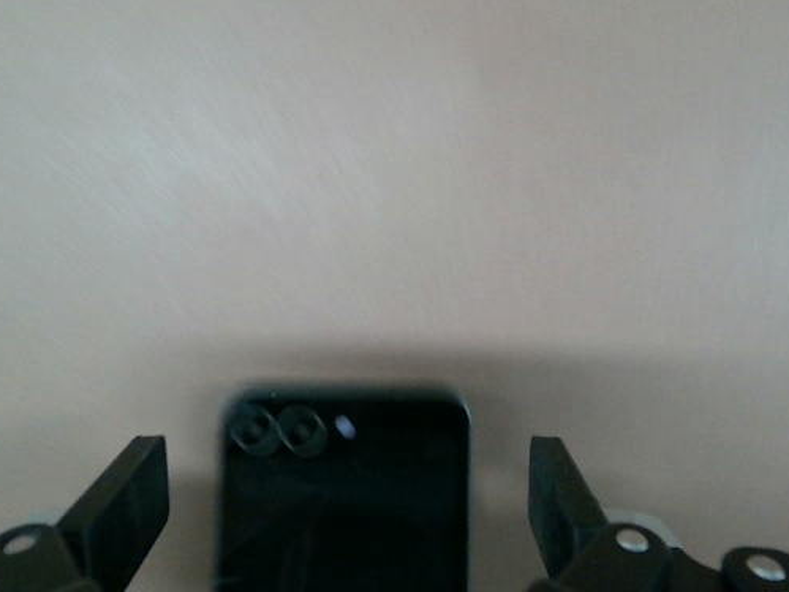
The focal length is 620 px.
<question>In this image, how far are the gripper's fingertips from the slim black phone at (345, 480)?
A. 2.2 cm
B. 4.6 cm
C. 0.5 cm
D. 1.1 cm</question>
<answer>A</answer>
